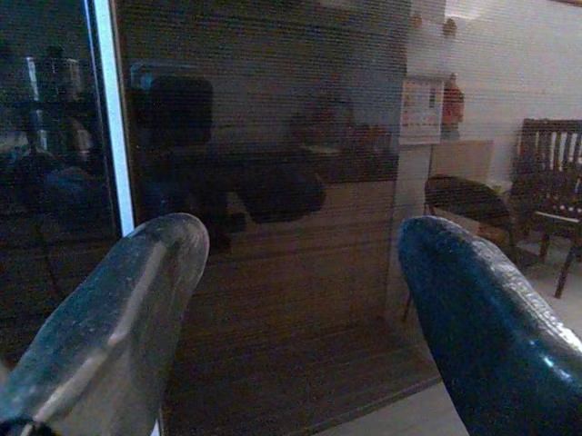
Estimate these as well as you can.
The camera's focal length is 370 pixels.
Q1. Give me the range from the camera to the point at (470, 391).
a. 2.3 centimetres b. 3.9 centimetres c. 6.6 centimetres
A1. c

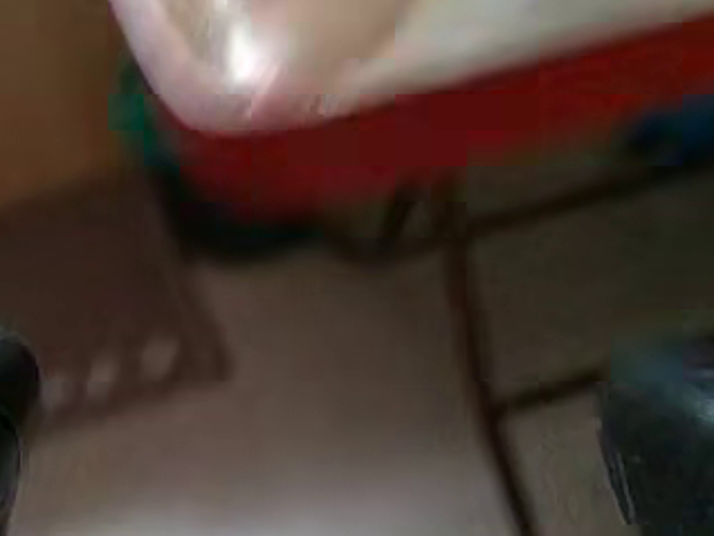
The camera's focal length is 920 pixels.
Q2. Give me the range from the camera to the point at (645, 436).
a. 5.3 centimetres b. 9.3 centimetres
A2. b

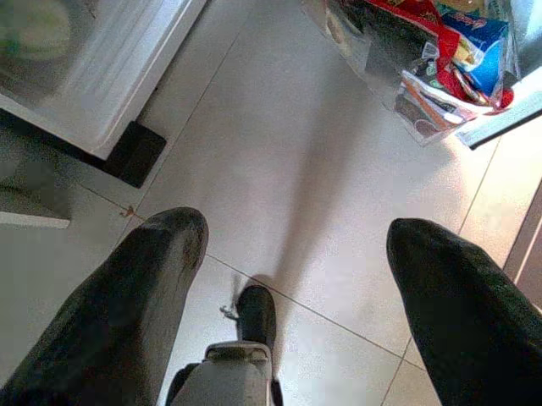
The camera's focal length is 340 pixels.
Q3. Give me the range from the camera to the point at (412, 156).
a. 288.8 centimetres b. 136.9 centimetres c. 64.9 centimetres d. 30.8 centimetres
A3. c

